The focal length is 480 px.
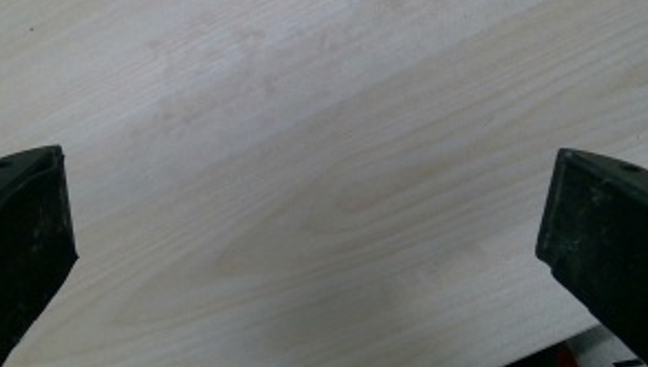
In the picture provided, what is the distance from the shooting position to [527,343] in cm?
17.2

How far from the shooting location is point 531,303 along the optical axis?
17.4cm

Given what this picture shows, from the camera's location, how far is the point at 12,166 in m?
0.074

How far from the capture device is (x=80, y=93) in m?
0.185

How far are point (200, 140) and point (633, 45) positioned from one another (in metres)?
0.160

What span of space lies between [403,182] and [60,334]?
0.468ft

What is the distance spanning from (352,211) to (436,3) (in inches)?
3.32

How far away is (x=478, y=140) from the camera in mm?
179

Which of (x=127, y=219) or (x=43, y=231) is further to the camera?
(x=127, y=219)

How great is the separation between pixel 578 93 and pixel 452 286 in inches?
3.22

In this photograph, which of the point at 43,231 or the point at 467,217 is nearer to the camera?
the point at 43,231

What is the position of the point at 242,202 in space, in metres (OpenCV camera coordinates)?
(-0.031, 0.007, 0.179)

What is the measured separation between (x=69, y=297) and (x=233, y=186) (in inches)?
3.04

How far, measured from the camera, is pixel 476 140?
0.586ft

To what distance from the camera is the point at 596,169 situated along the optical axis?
0.285ft

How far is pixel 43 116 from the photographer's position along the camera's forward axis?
0.184 metres

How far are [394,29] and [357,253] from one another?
8.5cm

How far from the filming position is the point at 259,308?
17.6 centimetres

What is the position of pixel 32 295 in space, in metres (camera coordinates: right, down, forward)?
(-0.048, 0.018, 0.074)

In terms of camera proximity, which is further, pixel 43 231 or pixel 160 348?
pixel 160 348

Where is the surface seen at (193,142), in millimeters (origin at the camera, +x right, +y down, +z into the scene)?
(-51, -16, 182)
